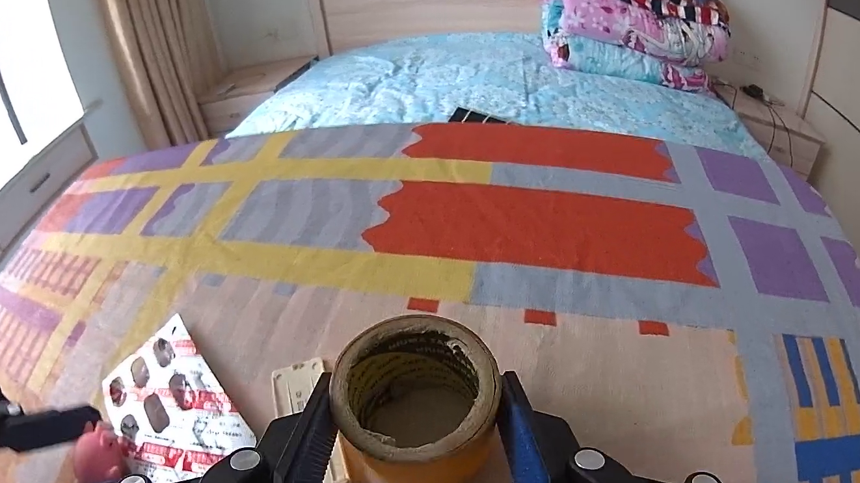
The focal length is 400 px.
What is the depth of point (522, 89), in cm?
99.0
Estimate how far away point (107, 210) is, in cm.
27.8
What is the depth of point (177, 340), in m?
0.17
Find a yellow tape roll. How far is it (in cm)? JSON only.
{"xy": [413, 391], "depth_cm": 13.4}
